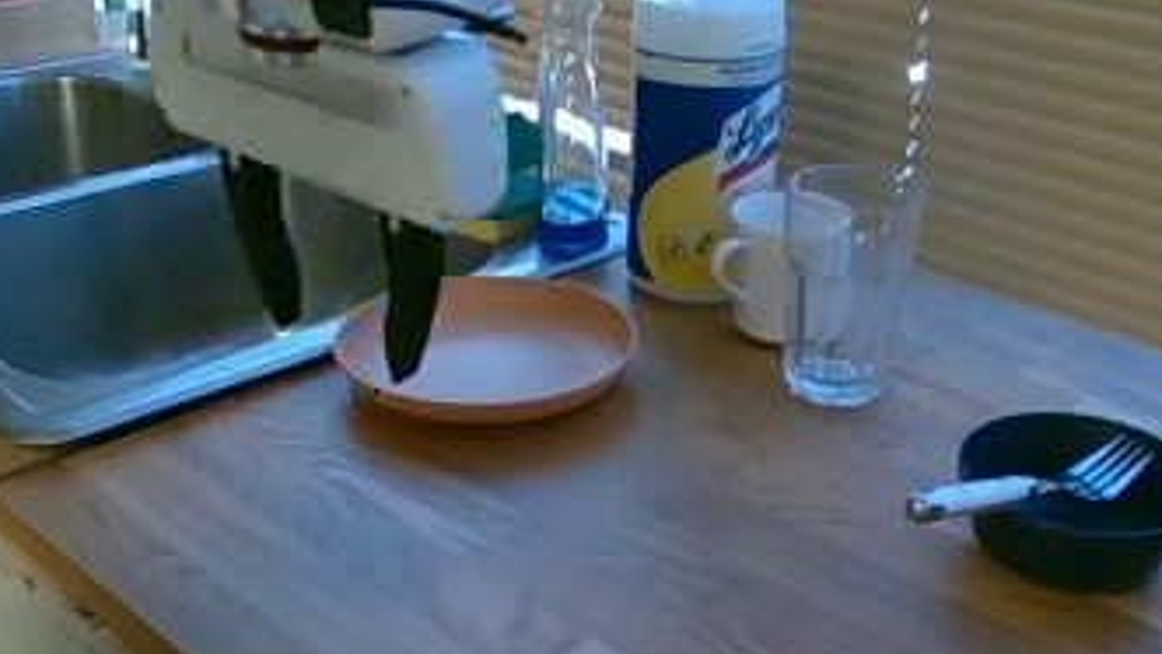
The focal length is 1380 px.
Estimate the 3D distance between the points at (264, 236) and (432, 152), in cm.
15.7
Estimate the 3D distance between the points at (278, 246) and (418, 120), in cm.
16.6
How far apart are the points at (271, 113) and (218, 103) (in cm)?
3.6
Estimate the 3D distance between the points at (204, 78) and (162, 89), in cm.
3.6
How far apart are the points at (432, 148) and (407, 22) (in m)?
0.049
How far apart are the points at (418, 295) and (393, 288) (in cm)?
1.4
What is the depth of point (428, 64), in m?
0.536
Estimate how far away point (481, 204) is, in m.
0.571
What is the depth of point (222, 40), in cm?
60.2
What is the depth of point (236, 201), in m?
0.664
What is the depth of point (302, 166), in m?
0.607
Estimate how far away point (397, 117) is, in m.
0.559
